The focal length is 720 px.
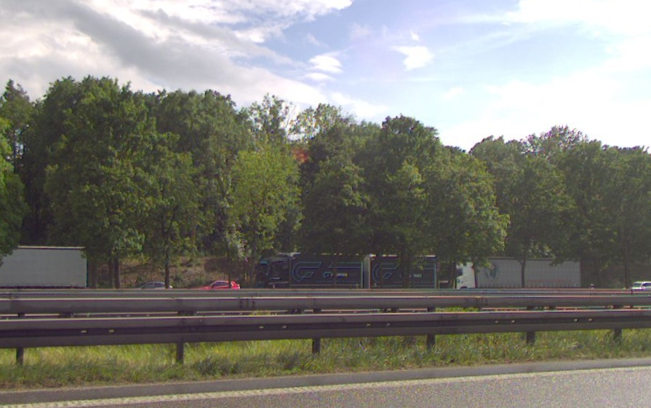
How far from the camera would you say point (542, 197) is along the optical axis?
55.3 metres

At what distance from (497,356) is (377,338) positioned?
168 cm

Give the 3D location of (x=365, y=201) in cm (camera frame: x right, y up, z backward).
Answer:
(251, 13, -4935)

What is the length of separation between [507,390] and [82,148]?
108ft

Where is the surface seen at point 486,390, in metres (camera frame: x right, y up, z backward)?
(1.70, -1.92, -7.94)

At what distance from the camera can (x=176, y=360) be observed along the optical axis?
8.54 m

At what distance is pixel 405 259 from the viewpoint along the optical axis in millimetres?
51830

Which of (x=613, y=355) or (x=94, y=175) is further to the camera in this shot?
(x=94, y=175)

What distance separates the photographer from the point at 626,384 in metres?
8.76

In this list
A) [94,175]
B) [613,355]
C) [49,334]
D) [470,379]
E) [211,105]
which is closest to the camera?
[49,334]

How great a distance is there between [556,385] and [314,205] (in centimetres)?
3963

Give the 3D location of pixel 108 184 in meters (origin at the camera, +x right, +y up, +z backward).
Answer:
(-11.27, 0.99, -36.08)

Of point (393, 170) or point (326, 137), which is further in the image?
point (326, 137)

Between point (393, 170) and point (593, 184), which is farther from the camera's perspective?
point (593, 184)

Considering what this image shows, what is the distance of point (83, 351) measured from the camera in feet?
27.0

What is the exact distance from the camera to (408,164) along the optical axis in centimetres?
4789

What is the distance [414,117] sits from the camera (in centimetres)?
5128

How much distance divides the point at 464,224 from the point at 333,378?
1556 inches

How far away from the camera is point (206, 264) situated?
75.8 metres

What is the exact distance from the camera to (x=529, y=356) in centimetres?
1083

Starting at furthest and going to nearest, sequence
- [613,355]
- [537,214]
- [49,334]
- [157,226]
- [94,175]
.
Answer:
[537,214]
[157,226]
[94,175]
[613,355]
[49,334]

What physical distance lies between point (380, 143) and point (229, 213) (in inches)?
519

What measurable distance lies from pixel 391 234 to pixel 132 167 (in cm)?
2022
